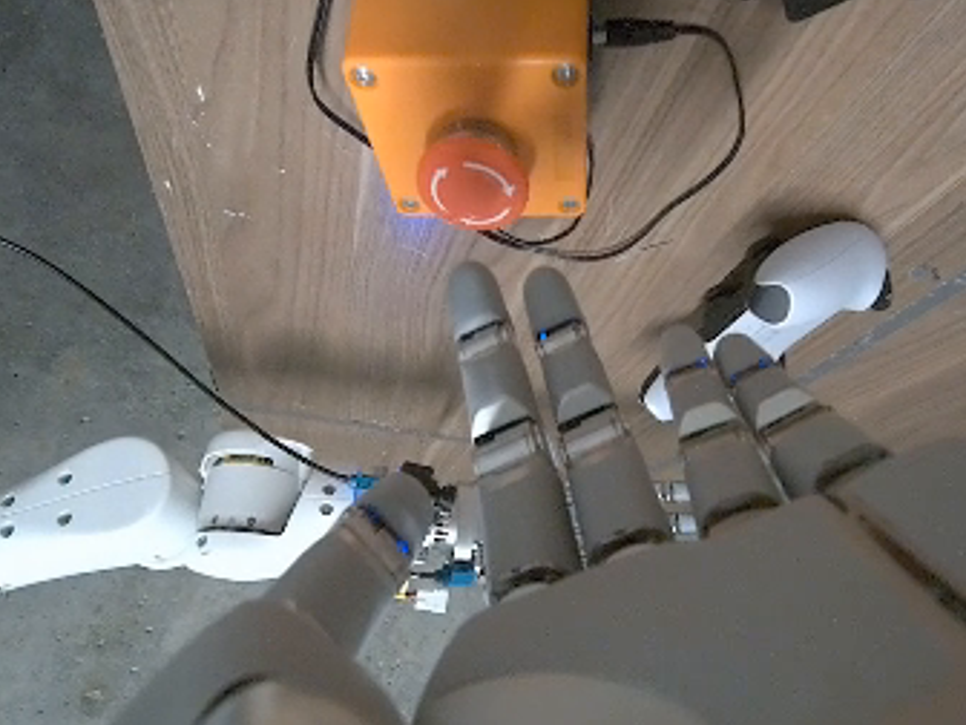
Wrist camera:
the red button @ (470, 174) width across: 3.7 cm
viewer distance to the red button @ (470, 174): 21.6 cm
